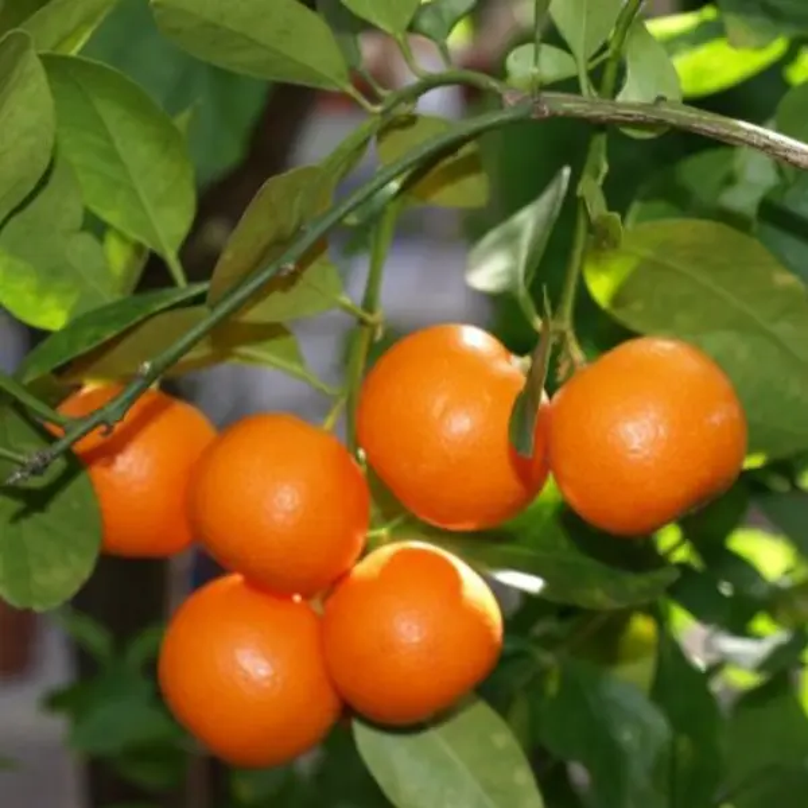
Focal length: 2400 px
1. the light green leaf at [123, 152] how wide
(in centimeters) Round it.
3 centimeters
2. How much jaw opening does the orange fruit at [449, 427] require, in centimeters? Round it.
5 centimeters
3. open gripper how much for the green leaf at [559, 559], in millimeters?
29 millimeters
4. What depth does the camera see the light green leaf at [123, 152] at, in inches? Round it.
25 inches
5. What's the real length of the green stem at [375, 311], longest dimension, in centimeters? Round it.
7 centimeters
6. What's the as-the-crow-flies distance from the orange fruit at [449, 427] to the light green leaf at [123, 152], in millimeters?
119 millimeters
